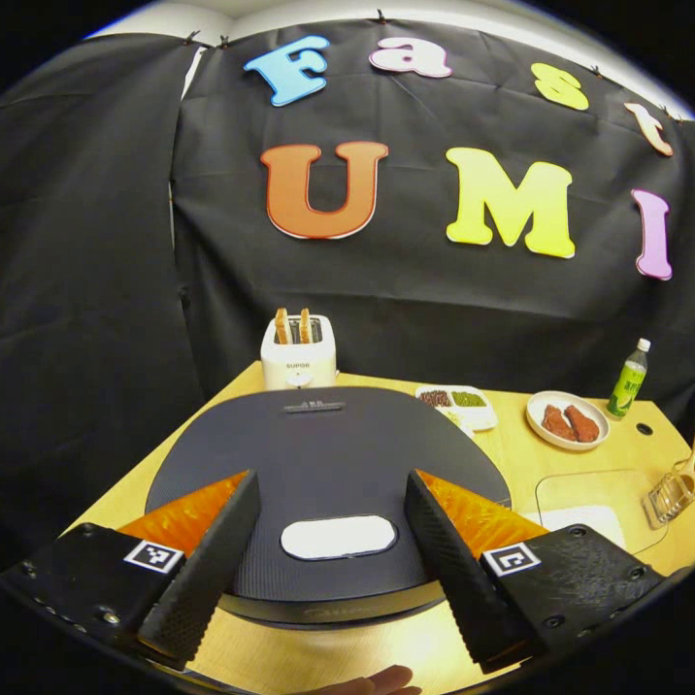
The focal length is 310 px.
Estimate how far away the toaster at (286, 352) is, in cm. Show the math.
Physical size ~ 11.4 cm
Edge pixels: (260, 355), (334, 349)
Apparent size = sqrt((334 - 260)**2 + (355 - 349)**2) = 74 px
Depth = focal length * physical size / apparent size = 310 * 11.4 / 74 = 47.8 cm
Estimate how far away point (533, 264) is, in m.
0.619
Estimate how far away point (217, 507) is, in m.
0.108
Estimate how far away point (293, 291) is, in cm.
73.7
